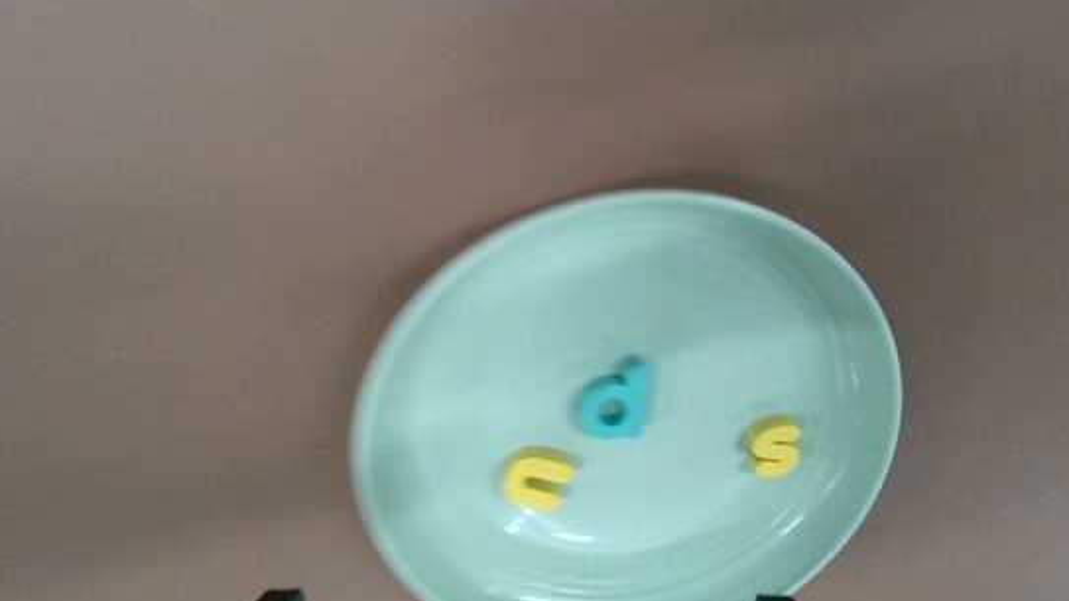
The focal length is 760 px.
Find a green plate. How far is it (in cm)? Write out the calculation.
Location: (426, 351)
Endpoints: (354, 493), (897, 357)
Span in the image = sqrt((897 - 354)**2 + (493 - 357)**2) = 560 px
Physical span ~ 19.8 cm
Distance = focal length * physical span / span in the image = 760 * 19.8 / 560 = 26.9 cm
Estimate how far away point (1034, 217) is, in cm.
28.3
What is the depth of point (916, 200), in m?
0.28
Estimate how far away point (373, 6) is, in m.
0.23
